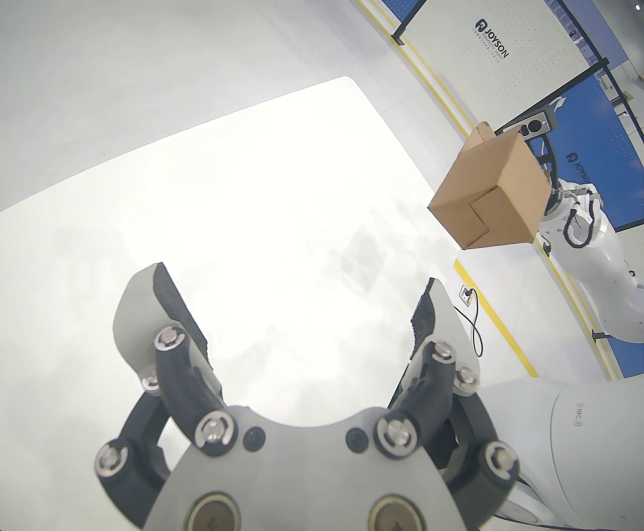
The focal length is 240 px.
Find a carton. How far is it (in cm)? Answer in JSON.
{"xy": [495, 196], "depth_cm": 22.4}
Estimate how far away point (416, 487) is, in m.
0.049
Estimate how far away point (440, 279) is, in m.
0.623
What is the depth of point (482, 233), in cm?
27.1
